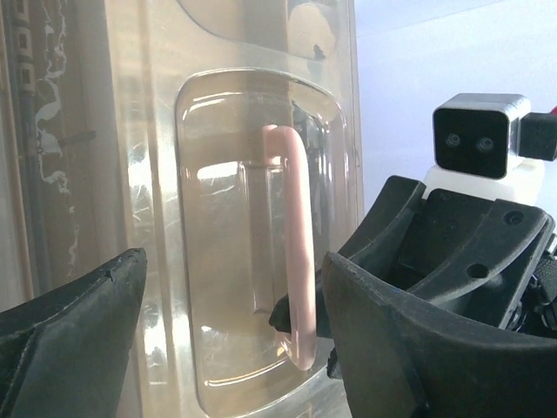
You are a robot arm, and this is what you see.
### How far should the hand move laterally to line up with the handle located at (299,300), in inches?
1.2 inches to the right

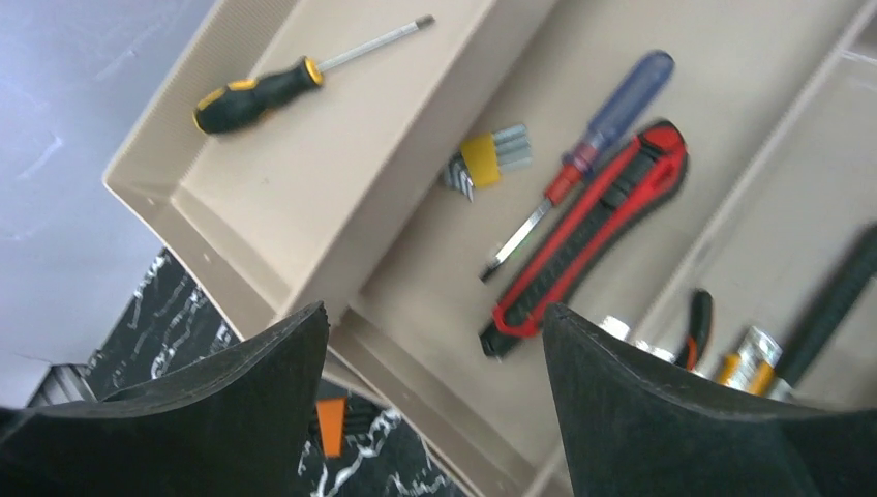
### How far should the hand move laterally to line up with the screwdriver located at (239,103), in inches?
4.5 inches to the left

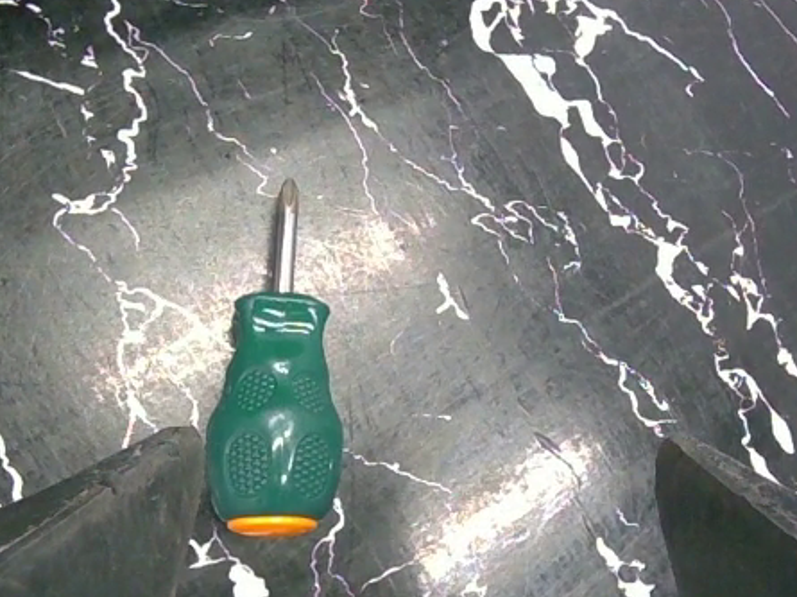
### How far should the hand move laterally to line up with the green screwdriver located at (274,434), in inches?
1.4 inches to the left

